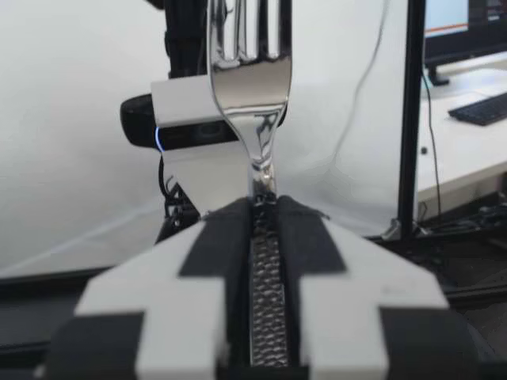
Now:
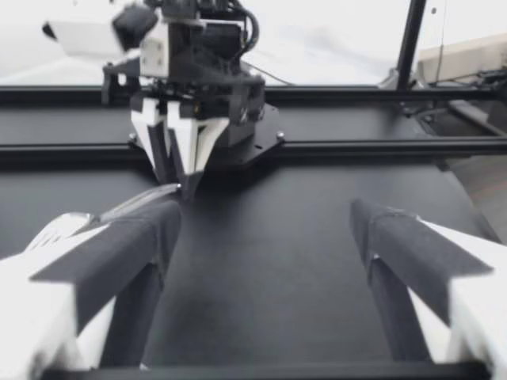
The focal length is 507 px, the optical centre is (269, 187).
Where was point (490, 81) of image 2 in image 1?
[491, 220]
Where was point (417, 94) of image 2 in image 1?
[423, 241]
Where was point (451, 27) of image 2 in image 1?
[443, 164]
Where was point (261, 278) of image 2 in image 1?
out of view
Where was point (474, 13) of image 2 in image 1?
[463, 147]
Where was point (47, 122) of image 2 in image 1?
[54, 315]
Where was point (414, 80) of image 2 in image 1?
[417, 228]
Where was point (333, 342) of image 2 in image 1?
out of view
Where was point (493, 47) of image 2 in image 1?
[487, 179]
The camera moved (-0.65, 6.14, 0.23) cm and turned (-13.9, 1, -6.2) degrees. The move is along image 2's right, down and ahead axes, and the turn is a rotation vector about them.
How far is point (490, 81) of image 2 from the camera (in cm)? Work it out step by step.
Same point in image 1: (491, 220)
Lens distortion: small
Corrected for the turn = (491, 220) rotated by (13.9, -1, 6.2) degrees = (484, 120)
Parallax in y = 120 - 81 = 39 px
Pixels from centre = 120 - 187 = -67 px
Depth = (focal length * move down - pixels from centre * move ahead) / parallax = (507 * 6.14 - (-67) * 0.23) / 39 = (3112.98 - (-15.41)) / 39 = 3128.39 / 39 = 80.2 cm
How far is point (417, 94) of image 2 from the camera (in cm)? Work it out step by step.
Same point in image 1: (423, 241)
Lens distortion: small
Corrected for the turn = (423, 241) rotated by (13.9, -1, 6.2) degrees = (413, 134)
Parallax in y = 134 - 94 = 40 px
Pixels from centre = 134 - 187 = -53 px
Depth = (focal length * move down - pixels from centre * move ahead) / parallax = (507 * 6.14 - (-53) * 0.23) / 40 = (3112.98 - (-12.19)) / 40 = 3125.17 / 40 = 78.1 cm
